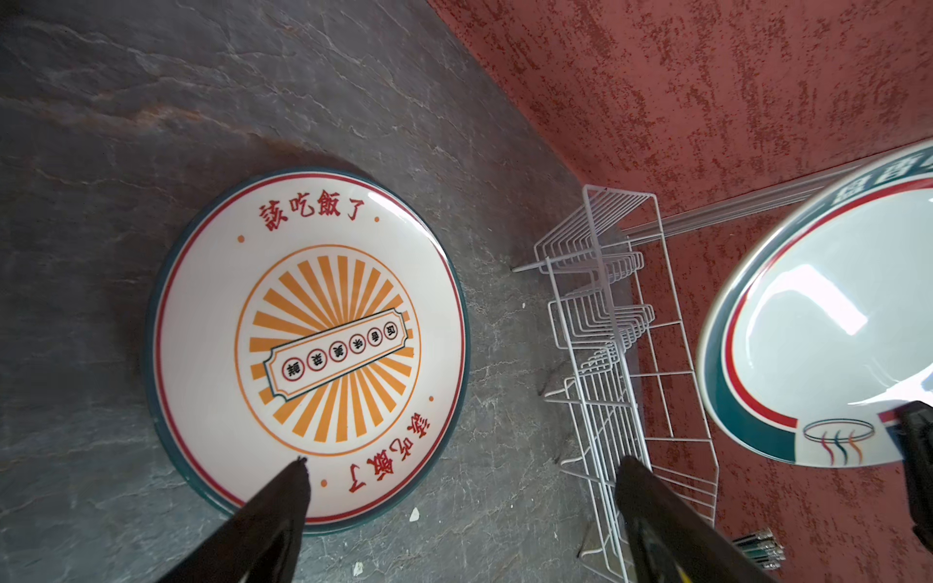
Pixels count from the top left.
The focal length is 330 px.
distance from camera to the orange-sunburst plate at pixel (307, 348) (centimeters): 20.2
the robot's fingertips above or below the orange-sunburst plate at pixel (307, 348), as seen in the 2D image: below
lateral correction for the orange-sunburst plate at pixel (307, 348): left
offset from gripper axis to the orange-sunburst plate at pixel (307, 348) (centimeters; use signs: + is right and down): (-9.3, 3.3)
